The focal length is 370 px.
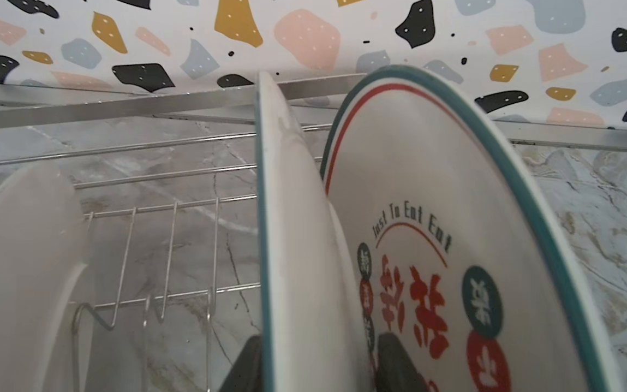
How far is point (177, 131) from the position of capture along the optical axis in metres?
0.337

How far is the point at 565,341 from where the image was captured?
0.064 m

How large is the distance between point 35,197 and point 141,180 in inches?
7.25

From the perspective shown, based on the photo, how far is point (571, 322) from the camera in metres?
0.063

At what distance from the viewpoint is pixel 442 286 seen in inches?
4.80

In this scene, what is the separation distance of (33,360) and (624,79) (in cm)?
42.9

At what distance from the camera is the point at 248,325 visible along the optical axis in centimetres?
26.3

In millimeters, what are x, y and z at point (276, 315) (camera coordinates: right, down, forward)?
(-6, 19, 66)

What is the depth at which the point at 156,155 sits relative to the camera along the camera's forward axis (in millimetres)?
325

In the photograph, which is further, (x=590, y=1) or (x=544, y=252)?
(x=590, y=1)

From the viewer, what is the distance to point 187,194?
12.11 inches

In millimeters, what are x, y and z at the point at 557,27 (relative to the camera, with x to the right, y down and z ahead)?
(193, -125, 271)

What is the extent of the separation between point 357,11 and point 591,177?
23.9 cm

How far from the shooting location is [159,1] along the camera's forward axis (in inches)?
11.40

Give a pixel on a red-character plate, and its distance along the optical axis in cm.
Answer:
(441, 273), 12.0 cm

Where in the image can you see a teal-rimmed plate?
(299,229)

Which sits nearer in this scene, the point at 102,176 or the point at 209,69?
the point at 102,176

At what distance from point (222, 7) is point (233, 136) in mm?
104

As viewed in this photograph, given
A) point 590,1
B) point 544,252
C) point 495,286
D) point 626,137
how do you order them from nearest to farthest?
1. point 544,252
2. point 495,286
3. point 590,1
4. point 626,137
